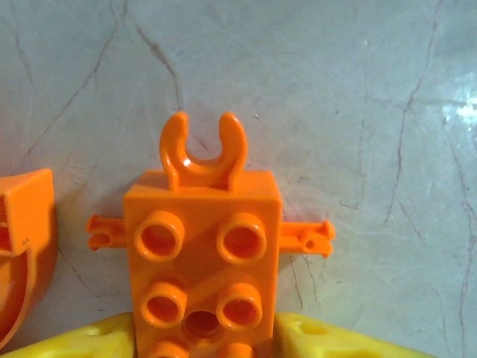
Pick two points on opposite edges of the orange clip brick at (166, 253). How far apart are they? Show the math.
Actual span ≈ 4.9 cm
Opposite edges: (89, 221), (275, 298)
Apparent span = √((275 − 89)² + (298 − 221)²) = 201 px
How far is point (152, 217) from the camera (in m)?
0.068
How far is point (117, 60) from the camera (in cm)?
7.8
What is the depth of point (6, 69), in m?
0.081
